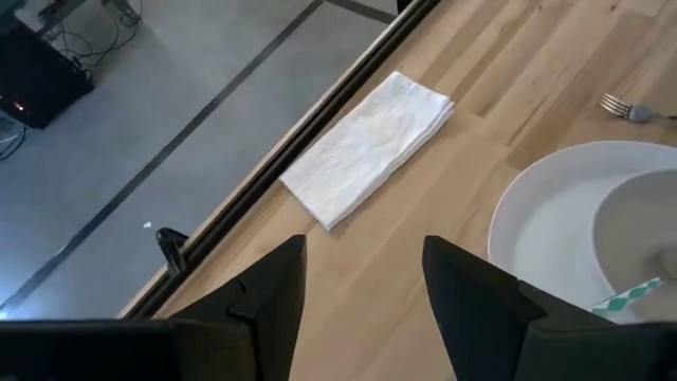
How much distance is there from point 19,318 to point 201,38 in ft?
6.006

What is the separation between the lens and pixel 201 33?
7.405 feet

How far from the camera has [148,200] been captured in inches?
67.75

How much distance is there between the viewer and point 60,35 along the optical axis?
2533 mm

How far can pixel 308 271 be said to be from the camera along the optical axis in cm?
42.4

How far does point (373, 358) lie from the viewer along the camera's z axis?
1.191 ft

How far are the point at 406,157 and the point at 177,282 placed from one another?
1.140ft

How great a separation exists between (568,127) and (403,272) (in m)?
0.271

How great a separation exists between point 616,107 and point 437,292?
1.516 feet

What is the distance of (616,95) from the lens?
419 mm

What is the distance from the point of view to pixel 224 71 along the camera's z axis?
2.013 meters

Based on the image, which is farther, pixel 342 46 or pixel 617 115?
pixel 342 46

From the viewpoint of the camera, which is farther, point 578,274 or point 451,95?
point 451,95

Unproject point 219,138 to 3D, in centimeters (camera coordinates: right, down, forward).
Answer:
(-63.3, -29.0, 178.0)

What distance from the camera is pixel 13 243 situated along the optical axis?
1845 millimetres

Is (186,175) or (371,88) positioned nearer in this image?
(371,88)

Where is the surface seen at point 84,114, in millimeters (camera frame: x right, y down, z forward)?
(-1661, -510, 2189)

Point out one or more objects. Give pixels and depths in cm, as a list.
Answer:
- napkin [364,147]: 47.2 cm
